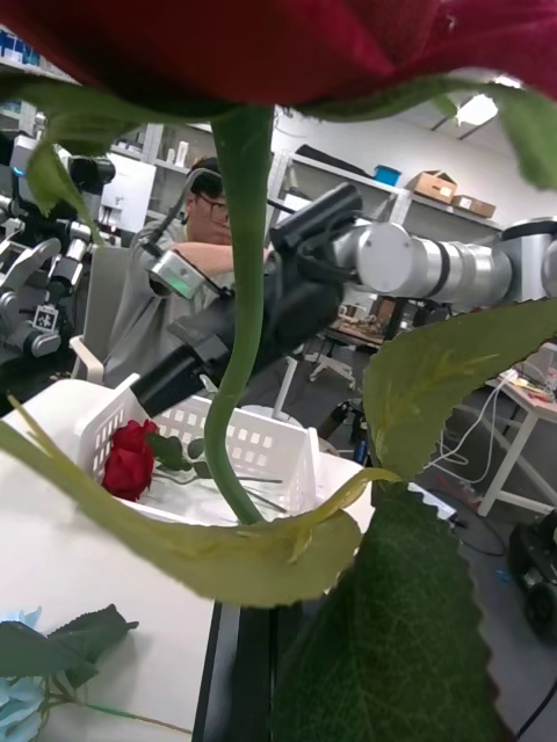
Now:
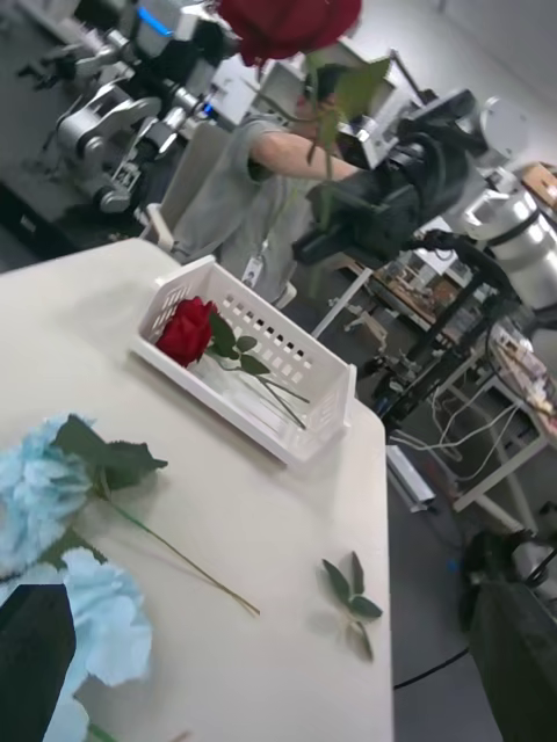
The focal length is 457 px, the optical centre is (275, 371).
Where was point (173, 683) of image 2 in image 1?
out of view
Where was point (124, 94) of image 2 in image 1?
[21, 246]
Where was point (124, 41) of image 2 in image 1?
[8, 199]
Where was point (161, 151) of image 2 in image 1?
[73, 283]
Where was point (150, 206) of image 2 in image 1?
[73, 341]
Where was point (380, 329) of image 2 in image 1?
[343, 367]
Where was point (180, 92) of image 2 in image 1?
[73, 226]
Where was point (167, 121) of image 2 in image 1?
[70, 254]
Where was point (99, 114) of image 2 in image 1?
[3, 271]
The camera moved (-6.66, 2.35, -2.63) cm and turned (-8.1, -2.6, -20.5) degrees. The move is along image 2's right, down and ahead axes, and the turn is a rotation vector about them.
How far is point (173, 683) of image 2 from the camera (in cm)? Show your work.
Match in image 1: out of view, so can't triangulate
Estimated depth ≈ 39.5 cm
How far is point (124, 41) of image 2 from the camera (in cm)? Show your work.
Match in image 1: (8, 199)
Lens distortion: too large to triangulate
Estimated depth ≈ 194.3 cm
